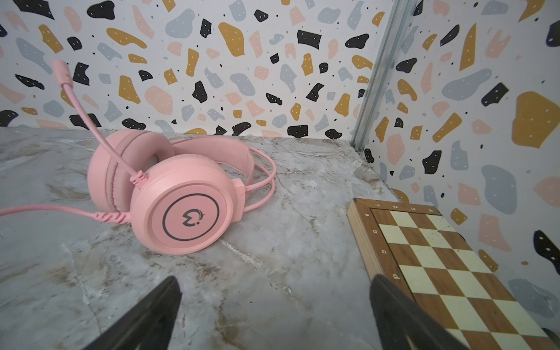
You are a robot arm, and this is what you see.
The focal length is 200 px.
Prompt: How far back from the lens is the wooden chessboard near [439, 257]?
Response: 213 mm.

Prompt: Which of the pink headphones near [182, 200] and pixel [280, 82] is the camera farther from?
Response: That would be pixel [280, 82].

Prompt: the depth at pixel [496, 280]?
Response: It's roughly 197 mm from the lens.

